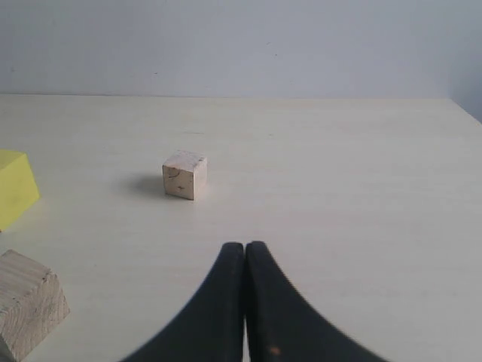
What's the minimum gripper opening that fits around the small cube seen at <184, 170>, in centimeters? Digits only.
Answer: 5.1
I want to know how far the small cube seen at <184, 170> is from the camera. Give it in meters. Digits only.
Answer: 0.417
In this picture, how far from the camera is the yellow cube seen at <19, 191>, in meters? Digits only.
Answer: 0.401
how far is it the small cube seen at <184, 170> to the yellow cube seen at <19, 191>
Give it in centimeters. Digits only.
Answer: 17.6
